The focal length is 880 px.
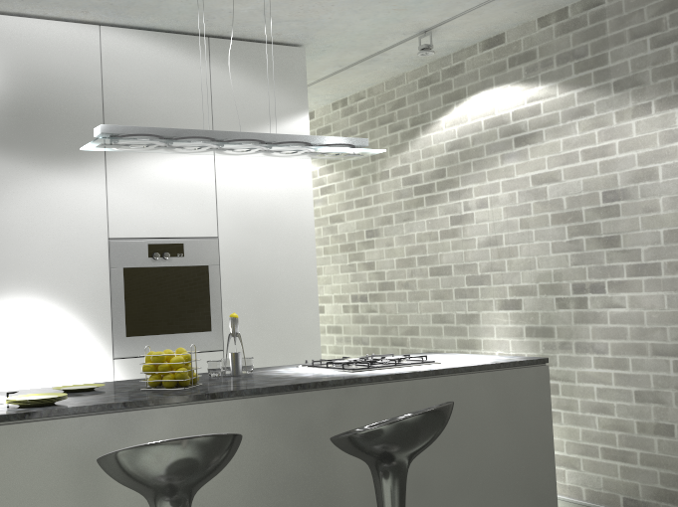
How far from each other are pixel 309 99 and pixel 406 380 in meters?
4.19

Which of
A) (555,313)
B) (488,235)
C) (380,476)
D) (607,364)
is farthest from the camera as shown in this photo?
(488,235)

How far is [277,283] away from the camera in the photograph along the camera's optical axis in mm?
5635

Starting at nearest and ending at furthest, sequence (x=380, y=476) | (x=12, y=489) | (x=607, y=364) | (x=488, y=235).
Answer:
(x=12, y=489), (x=380, y=476), (x=607, y=364), (x=488, y=235)

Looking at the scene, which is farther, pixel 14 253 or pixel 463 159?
pixel 463 159

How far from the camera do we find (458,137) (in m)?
6.28

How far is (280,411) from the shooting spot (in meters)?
3.45

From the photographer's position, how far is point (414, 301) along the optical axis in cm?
674

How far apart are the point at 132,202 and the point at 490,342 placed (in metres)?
2.57

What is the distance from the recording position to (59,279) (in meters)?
4.89

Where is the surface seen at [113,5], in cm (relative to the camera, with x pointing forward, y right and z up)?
(486, -125, 138)

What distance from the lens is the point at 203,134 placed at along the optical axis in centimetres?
406

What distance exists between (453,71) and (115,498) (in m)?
4.20

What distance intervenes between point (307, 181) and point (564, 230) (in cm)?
164

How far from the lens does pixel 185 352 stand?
11.7ft

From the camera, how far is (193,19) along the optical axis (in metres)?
5.19

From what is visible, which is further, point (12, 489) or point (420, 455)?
point (420, 455)

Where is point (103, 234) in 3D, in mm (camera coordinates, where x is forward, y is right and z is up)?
(5040, -1367, 113)

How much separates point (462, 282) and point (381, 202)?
1.14 m

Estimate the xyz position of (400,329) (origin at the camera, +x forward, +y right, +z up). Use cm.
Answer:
(689, 48, -59)

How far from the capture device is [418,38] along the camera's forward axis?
581 cm

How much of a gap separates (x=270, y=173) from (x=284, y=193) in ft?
0.52

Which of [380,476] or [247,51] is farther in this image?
[247,51]
